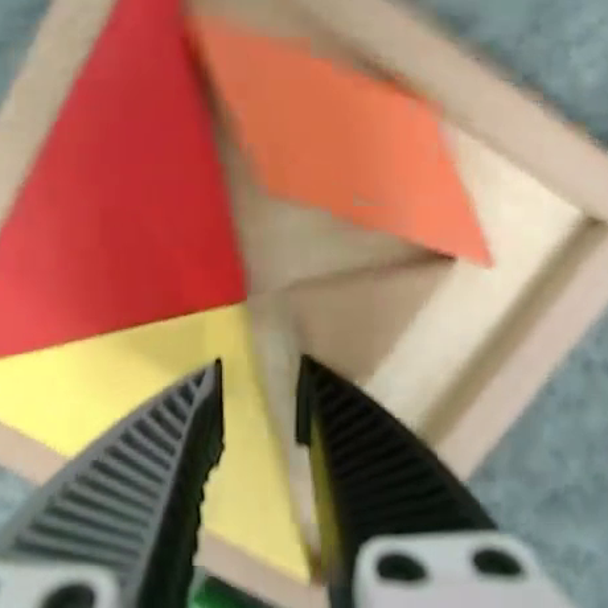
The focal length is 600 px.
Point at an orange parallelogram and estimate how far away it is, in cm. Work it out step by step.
Pixel: (341, 159)
Edges: (317, 207), (365, 74)
Size in the image = √((365 - 317)² + (207 - 74)²) = 141 px
Real size ≈ 2.3 cm
Depth = focal length × real size / size in the image = 600 × 2.3 / 141 = 9.8 cm
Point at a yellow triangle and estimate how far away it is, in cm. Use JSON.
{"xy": [116, 403], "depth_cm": 11.9}
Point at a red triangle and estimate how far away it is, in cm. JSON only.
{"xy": [116, 225], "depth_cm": 10.5}
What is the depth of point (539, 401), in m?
0.121
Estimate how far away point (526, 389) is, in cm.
11.9
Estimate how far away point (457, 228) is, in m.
0.107
